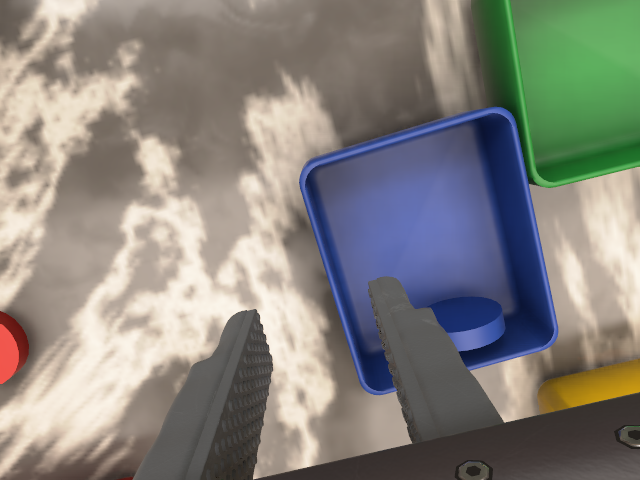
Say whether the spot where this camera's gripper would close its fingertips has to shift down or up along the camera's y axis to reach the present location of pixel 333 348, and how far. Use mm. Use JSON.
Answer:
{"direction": "down", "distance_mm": 32}

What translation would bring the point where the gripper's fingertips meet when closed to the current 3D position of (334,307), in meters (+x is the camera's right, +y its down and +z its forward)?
(0.008, 0.007, 0.097)

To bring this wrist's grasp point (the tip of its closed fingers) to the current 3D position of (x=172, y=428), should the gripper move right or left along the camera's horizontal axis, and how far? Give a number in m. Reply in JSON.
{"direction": "left", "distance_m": 0.034}

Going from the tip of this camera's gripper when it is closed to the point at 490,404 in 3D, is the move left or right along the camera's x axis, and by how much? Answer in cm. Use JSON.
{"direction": "right", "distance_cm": 3.2}

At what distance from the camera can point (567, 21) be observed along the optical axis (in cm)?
24.6

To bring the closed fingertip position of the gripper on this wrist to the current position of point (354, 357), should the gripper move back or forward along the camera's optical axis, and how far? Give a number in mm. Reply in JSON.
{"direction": "forward", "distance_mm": 55}

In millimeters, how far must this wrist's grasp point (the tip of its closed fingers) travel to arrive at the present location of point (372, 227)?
97

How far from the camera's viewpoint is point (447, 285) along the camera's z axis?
0.901 ft

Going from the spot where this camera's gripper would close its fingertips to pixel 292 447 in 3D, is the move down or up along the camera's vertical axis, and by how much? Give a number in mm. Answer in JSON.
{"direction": "down", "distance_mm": 95}

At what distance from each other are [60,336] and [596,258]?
308 mm

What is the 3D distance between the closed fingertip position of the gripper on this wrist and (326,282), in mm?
94

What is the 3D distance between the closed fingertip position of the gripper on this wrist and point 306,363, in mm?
112

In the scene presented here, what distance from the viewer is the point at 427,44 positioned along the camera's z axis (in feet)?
0.82

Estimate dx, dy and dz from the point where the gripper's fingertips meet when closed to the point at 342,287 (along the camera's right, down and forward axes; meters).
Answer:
(0.013, -0.005, 0.089)

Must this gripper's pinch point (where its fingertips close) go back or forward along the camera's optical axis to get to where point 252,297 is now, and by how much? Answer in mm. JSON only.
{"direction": "forward", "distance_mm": 95}

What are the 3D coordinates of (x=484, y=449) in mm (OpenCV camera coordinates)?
(22, 28, 66)

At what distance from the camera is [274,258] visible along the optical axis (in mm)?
273

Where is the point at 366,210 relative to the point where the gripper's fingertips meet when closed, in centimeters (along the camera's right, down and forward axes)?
(2.5, -4.7, 8.2)

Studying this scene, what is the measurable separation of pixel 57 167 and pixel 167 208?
6.1 cm

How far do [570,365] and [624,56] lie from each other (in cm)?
17.3
